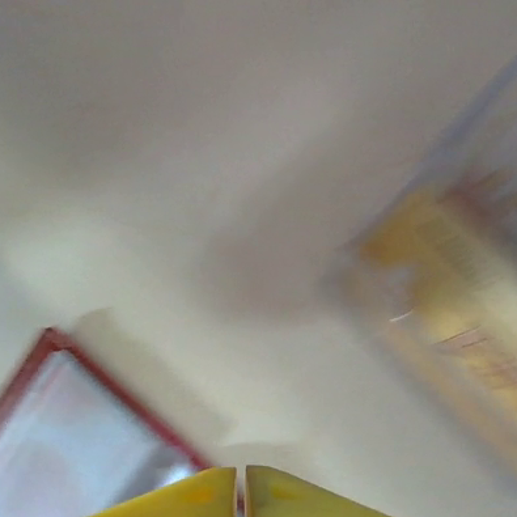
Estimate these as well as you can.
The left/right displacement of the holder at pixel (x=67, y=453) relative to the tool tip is 7.3 cm left.
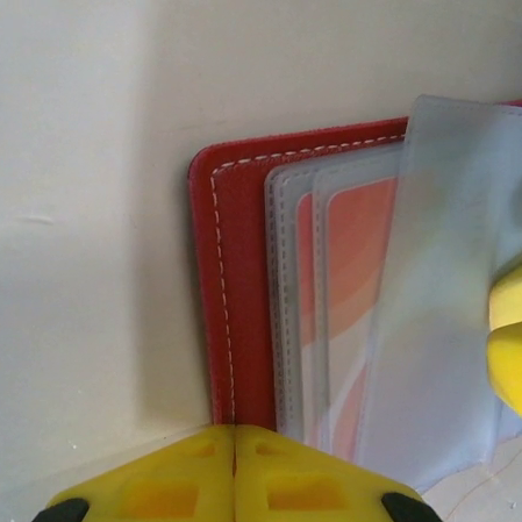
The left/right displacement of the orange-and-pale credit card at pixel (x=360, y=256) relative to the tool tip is 2.5 cm right.
